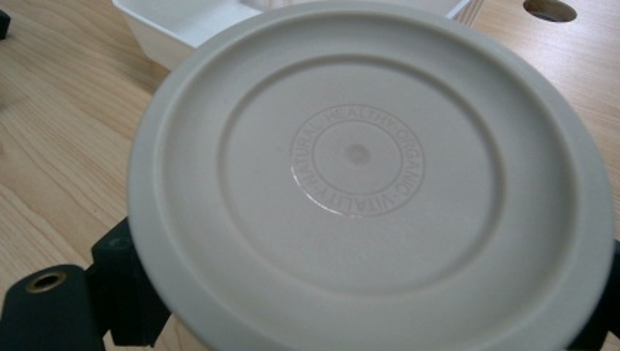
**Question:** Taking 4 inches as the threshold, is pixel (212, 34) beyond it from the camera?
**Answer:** yes

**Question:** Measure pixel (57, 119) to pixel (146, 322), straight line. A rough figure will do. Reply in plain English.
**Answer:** The 3D distance between pixel (57, 119) and pixel (146, 322) comes to 9 inches.

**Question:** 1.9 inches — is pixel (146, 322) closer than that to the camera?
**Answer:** no

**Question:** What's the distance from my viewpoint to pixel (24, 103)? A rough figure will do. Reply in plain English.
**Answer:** The camera is separated from pixel (24, 103) by 9 inches.

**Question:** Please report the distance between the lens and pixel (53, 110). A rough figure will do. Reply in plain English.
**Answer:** Along the camera's viewing axis, pixel (53, 110) is 9 inches out.

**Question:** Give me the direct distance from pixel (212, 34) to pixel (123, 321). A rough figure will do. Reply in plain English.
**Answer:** The vector from pixel (212, 34) to pixel (123, 321) has a length of 11 inches.

